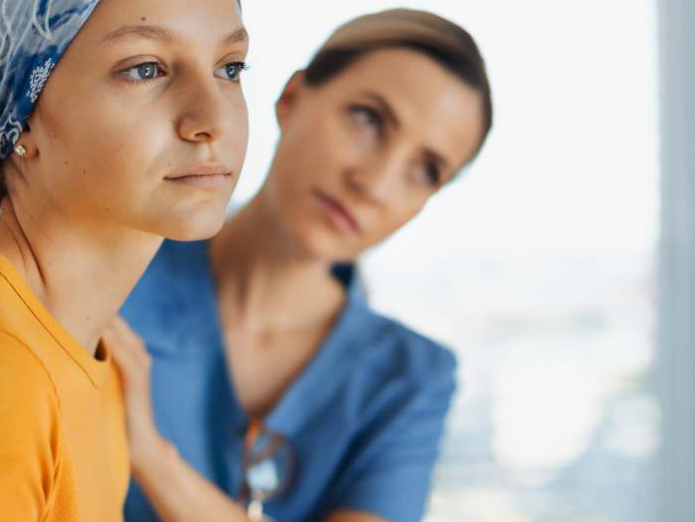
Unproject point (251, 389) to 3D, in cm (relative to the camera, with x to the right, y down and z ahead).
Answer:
(-10, 13, 114)

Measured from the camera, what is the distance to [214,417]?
111 cm

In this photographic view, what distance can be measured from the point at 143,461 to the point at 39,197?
0.99 ft

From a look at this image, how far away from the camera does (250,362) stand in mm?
1146

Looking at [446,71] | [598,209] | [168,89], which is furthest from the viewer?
[598,209]

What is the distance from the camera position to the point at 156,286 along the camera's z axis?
1.10m

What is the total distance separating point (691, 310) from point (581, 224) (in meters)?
0.39

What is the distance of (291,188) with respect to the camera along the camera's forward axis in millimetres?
1085

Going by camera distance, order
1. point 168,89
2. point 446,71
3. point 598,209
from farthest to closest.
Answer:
1. point 598,209
2. point 446,71
3. point 168,89

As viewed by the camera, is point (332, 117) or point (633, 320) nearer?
point (332, 117)

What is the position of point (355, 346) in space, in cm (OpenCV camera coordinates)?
(1, 9, 119)

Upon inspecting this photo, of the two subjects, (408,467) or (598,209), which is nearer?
(408,467)

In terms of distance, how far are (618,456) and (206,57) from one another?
254 cm

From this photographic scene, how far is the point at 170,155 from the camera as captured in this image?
0.65m

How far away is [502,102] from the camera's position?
2863mm

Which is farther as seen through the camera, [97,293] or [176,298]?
[176,298]

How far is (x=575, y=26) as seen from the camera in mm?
2846

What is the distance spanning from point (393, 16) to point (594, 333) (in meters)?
2.04

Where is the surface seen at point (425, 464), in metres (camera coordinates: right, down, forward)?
(0.08, 0.22, 1.20)

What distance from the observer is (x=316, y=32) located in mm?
2677

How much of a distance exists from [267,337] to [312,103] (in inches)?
10.1

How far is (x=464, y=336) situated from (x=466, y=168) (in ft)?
6.12

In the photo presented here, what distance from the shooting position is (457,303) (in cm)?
293
